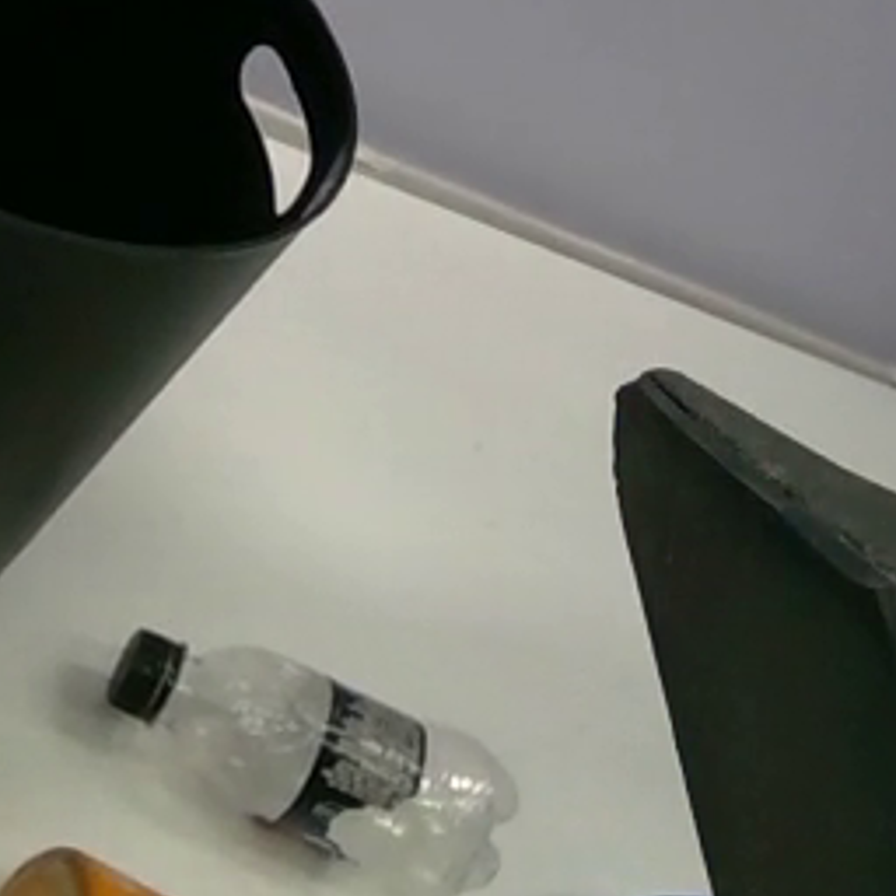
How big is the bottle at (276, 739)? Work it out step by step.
Physical size ≈ 15.9 cm
Edge pixels: (119, 661), (495, 849)
Size in pixels = √((495 - 119)² + (849 - 661)²) = 420 px
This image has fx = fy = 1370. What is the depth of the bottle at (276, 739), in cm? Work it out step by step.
Distance = focal length × physical size / size in pixels = 1370 × 15.9 / 420 = 51.9 cm
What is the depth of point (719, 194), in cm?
93.3
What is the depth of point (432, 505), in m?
0.674
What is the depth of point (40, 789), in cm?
47.3
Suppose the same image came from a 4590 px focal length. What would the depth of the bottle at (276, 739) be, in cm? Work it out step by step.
Distance = focal length × physical size / size in pixels = 4590 × 15.9 / 420 = 173.8 cm
